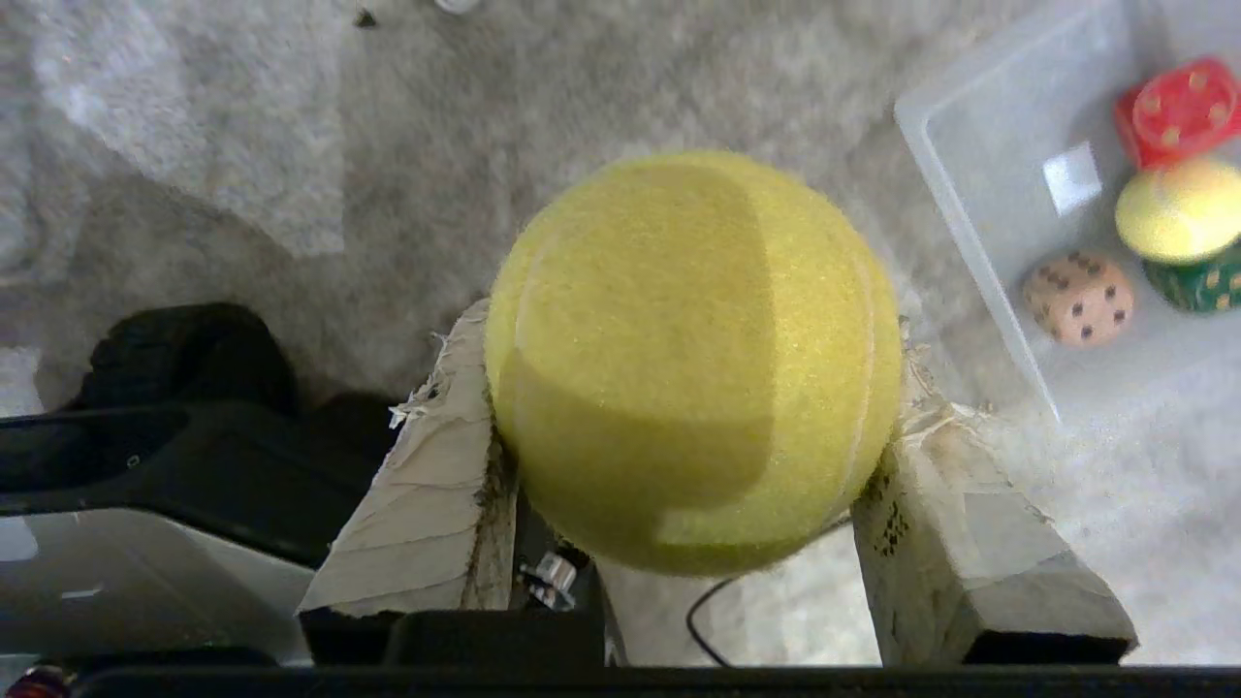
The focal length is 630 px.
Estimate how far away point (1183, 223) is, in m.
0.39
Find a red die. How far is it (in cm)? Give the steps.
Pixel: (1178, 109)
Edge pixels: (1165, 73), (1201, 154)
Size in the image = √((1201 − 1165)² + (154 − 73)²) = 89 px
Physical size ≈ 5.4 cm
Depth = focal length × physical size / size in the image = 630 × 5.4 / 89 = 38.2 cm
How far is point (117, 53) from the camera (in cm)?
39.8
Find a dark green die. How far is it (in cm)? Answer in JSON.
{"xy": [1197, 284], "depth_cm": 41.3}
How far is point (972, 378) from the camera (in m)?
0.51
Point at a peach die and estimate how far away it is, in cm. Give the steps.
Pixel: (1079, 298)
Edge pixels: (1056, 256), (1104, 342)
Size in the image = √((1104 − 1056)² + (342 − 256)²) = 98 px
Physical size ≈ 6.8 cm
Depth = focal length × physical size / size in the image = 630 × 6.8 / 98 = 43.7 cm
